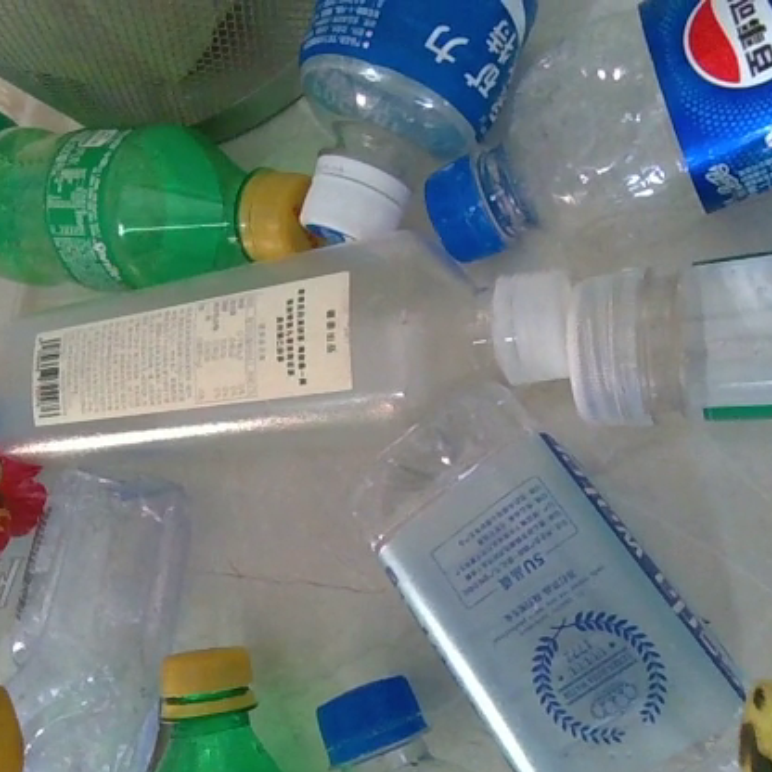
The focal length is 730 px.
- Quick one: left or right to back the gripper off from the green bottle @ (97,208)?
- Right.
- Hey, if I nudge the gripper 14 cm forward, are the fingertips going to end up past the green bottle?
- No.
